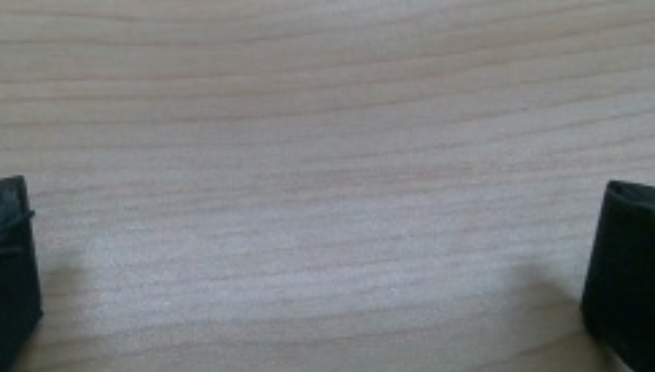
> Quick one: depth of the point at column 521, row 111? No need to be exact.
12 centimeters.
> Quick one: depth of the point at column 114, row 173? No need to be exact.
11 centimeters.
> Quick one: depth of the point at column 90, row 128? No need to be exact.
11 centimeters.
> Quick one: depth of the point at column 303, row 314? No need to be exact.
10 centimeters.
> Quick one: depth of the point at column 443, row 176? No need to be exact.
12 centimeters.
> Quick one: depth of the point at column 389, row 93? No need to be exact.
12 centimeters.
